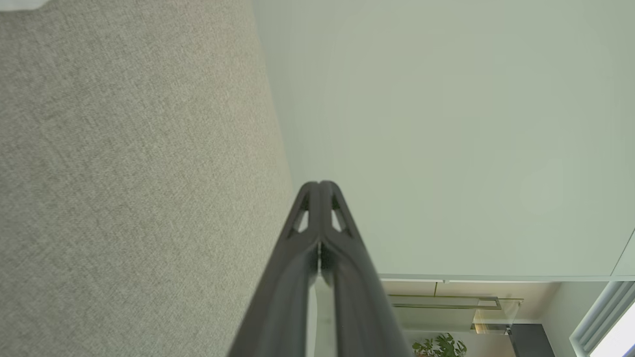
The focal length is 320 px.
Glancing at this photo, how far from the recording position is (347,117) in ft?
2.425

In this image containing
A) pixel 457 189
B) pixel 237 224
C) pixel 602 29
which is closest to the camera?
pixel 237 224

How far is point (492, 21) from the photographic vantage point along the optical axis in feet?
1.993

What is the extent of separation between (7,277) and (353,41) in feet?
2.152

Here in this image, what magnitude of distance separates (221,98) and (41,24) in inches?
5.54

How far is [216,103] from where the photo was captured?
245mm

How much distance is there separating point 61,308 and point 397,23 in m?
0.671

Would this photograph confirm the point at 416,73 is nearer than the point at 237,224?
No

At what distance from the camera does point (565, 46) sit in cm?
61.6

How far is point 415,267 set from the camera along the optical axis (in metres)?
0.953

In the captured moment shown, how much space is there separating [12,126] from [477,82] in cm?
74.4

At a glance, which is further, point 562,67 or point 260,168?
point 562,67

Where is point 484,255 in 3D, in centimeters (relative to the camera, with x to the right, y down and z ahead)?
(46.8, 21.6, 89.9)

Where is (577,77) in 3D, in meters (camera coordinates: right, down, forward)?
(0.532, -0.207, 0.643)

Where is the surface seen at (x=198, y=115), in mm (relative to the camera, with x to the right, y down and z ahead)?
(-84, -44, 220)

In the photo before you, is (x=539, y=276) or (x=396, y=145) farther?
(x=539, y=276)

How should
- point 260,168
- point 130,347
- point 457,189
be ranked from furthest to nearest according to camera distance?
point 457,189 > point 260,168 > point 130,347

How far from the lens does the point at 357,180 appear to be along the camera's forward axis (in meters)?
0.826

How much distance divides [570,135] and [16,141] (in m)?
0.903

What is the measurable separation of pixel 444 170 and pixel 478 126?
0.418ft

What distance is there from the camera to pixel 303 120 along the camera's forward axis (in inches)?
29.68

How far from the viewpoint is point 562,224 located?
0.817 meters

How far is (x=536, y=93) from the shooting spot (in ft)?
2.198
